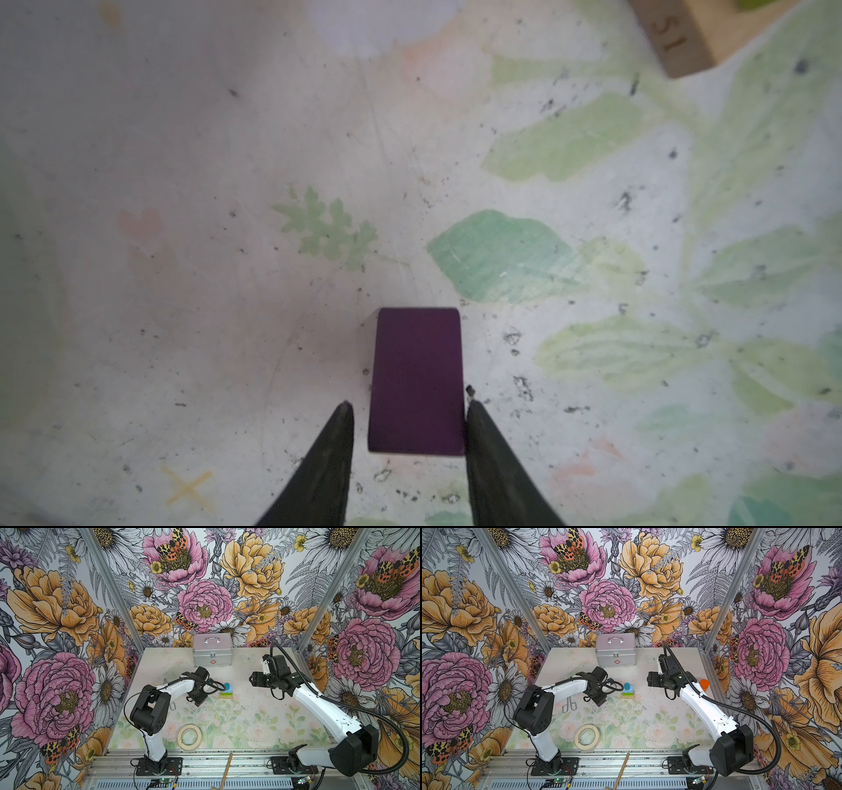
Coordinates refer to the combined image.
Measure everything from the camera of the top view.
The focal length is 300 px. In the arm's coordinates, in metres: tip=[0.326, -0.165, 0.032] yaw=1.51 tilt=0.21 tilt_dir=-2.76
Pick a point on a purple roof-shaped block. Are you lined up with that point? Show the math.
Purple roof-shaped block: pixel (417, 377)
Spot straight below the gripper: (407, 424)
Error right in the picture ≈ 0.002 m
Error up in the picture ≈ 0.015 m
Picture right, in the arm's axes = (cos(yaw), sin(yaw)) = (cos(1.51), sin(1.51)) = (0.061, 0.998)
Picture up, in the arm's axes = (-sin(yaw), cos(yaw)) = (-0.998, 0.061)
Move = error right × picture right + error up × picture up = 0.002 × (0.061, 0.998) + 0.015 × (-0.998, 0.061) = (-0.015, 0.003) m
Target = tip + move = (0.326, -0.165) + (-0.015, 0.003) = (0.311, -0.162) m
Distance to move = √((-0.015)² + 0.003²) = 0.015 m
Lined up (within 0.02 m)? 0.015 < 0.02, so yes
